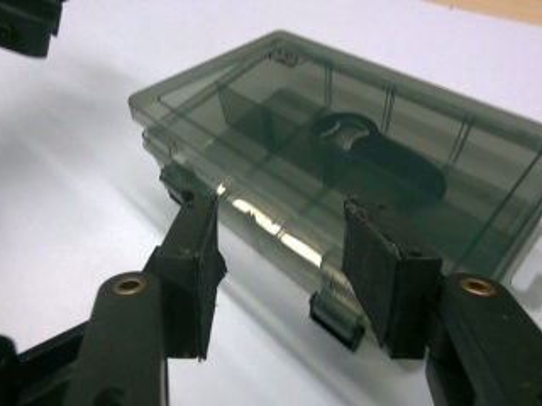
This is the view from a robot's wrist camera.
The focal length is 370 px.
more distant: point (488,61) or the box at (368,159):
Point (488,61).
